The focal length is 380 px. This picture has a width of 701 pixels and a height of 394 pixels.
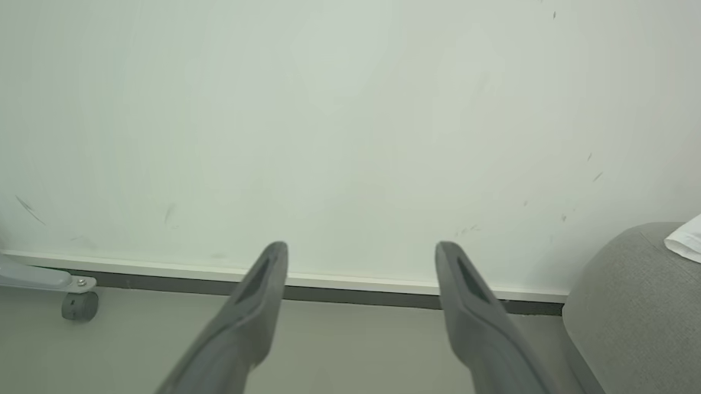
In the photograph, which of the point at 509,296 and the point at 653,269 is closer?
the point at 653,269

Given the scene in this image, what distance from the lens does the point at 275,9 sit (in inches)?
22.01

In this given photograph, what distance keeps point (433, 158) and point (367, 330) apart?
1.182ft

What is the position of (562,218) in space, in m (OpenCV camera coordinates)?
(0.419, 0.042, 0.712)

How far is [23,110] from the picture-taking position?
601 mm

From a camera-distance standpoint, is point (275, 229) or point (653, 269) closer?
point (653, 269)

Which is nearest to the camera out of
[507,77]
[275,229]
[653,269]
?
[653,269]

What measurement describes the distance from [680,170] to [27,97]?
114.3 centimetres

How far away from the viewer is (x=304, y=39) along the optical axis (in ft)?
1.890

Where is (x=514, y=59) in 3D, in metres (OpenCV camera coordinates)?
(0.258, -0.214, 0.594)

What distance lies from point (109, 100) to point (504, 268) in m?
0.782

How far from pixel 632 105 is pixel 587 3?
19.4 centimetres

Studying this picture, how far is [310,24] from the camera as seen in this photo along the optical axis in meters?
0.569

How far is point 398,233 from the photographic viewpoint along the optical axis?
71.7 centimetres

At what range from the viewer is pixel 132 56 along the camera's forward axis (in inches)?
22.71

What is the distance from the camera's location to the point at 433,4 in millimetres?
561

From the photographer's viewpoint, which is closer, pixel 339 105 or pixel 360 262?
pixel 339 105

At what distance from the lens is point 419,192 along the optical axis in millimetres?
683

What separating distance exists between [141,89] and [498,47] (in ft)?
1.818

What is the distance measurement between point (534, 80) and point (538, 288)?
44.1 cm

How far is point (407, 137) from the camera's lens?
2.104ft

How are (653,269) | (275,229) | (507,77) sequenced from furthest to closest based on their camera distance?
(275,229) > (507,77) > (653,269)

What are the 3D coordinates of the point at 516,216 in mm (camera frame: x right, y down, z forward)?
(323, 39, 708)
